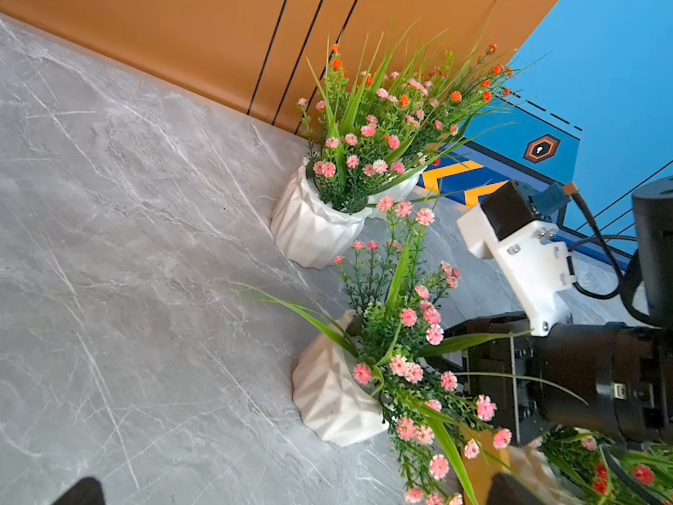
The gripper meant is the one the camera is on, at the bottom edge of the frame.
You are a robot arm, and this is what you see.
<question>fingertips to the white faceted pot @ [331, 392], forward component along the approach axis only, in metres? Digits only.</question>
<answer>0.175</answer>
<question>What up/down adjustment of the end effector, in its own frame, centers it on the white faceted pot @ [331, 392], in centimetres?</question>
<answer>down by 13.1</answer>
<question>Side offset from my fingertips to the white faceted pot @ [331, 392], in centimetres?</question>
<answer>right by 2.6</answer>
